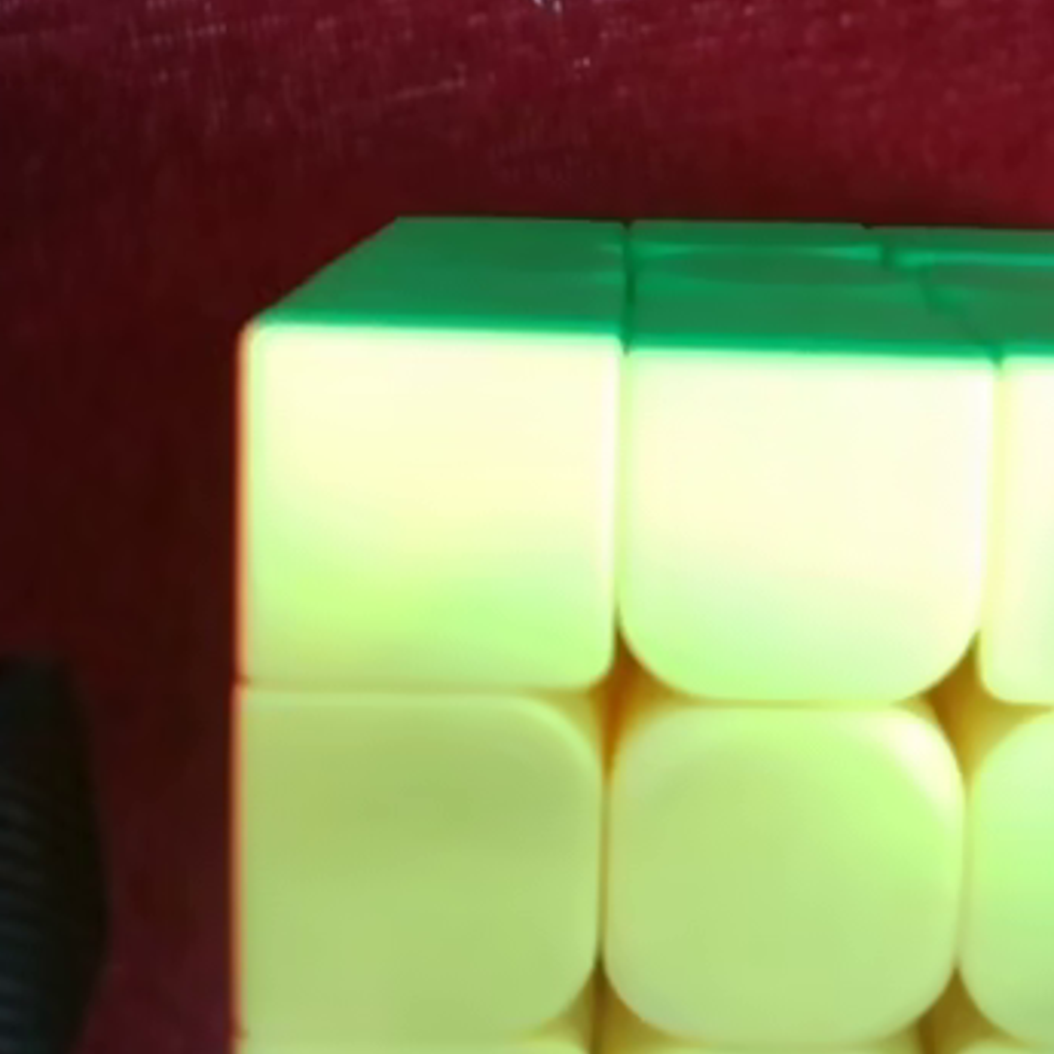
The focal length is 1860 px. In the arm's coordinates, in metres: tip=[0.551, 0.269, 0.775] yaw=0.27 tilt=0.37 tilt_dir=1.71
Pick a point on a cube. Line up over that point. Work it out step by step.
Cube: at (786, 664)
Going straight down, the gripper lands at: (851, 763)
Gap right in the picture ≈ -0.005 m
Gap up in the picture ≈ 0.011 m
Picture right, in the arm's axes = (cos(yaw), sin(yaw)) = (cos(0.27), sin(0.27)) = (0.964, 0.267)
Picture up, in the arm's axes = (-sin(yaw), cos(yaw)) = (-0.267, 0.964)
Move = gap right * picture right + gap up * picture up = -0.005 * (0.964, 0.267) + 0.011 * (-0.267, 0.964) = (-0.008, 0.009) m
Goal = tip + move = (0.551, 0.269) + (-0.008, 0.009) = (0.543, 0.278) m
Length of the move = sqrt((-0.008)^2 + 0.009^2) = 0.012 m
Lined up before moving (within 0.02 m)? 0.012 < 0.02, so yes
